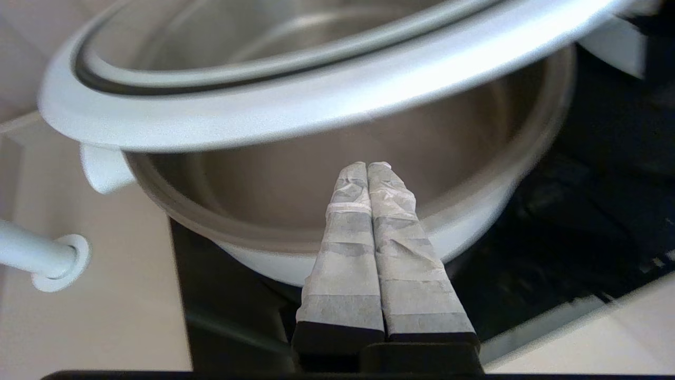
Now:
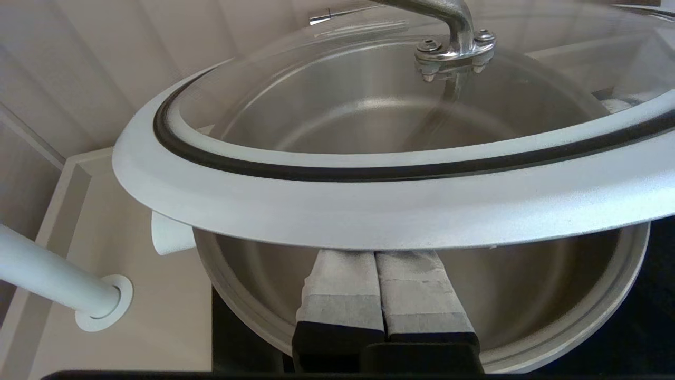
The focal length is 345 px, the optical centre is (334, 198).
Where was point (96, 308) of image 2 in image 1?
[53, 269]
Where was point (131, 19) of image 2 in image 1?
out of view
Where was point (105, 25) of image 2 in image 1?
out of view
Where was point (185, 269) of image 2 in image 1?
[140, 217]
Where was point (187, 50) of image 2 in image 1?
out of view
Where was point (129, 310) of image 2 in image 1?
[88, 267]
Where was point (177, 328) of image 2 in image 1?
[140, 272]
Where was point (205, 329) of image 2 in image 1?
[169, 268]
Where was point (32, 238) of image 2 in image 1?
out of view
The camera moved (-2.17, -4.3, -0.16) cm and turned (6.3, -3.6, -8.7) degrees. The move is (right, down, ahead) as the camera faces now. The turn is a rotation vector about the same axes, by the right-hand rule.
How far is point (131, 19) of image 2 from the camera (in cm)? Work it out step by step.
Same point in image 1: out of view, so can't triangulate
Estimated depth ≈ 36.4 cm
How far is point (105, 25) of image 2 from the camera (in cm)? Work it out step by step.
Same point in image 1: out of view, so can't triangulate
Estimated depth ≈ 36.3 cm
